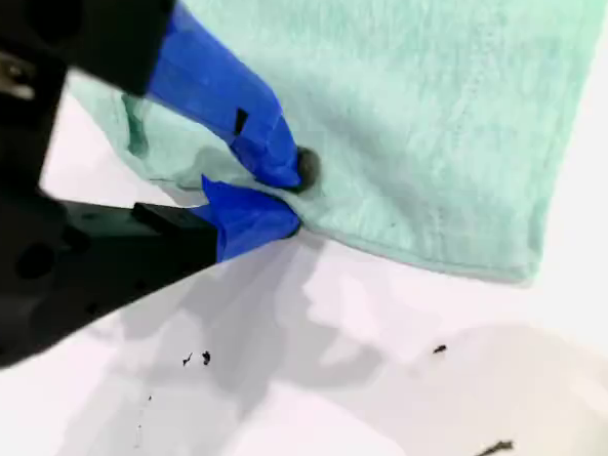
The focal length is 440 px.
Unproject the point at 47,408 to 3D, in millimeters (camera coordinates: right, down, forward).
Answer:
(-96, 75, 180)

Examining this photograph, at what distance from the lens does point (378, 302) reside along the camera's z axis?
0.409ft

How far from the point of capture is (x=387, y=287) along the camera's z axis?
0.408 feet

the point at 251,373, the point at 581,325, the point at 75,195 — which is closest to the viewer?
the point at 581,325

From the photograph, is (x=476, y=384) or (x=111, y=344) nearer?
(x=476, y=384)

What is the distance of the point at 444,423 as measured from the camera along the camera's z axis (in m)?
0.11

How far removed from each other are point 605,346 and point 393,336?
49mm

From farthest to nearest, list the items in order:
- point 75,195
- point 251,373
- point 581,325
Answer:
1. point 75,195
2. point 251,373
3. point 581,325

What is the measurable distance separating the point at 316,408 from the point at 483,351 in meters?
0.05

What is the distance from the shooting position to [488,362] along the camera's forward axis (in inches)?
4.26

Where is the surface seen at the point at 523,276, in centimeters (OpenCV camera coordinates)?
(5.4, 1.3, 10.6)

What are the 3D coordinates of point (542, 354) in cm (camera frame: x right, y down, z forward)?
(5.7, 3.3, 10.3)

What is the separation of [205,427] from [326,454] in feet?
0.14

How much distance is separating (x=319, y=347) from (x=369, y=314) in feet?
0.06

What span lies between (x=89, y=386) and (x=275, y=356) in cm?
7.9

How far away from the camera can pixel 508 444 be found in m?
0.10

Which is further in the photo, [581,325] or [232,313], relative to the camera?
[232,313]

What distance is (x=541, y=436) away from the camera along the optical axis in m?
0.10

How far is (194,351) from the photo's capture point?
0.15 m

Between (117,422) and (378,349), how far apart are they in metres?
0.10

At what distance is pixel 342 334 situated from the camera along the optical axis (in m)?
0.13

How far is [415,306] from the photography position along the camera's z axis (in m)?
0.12
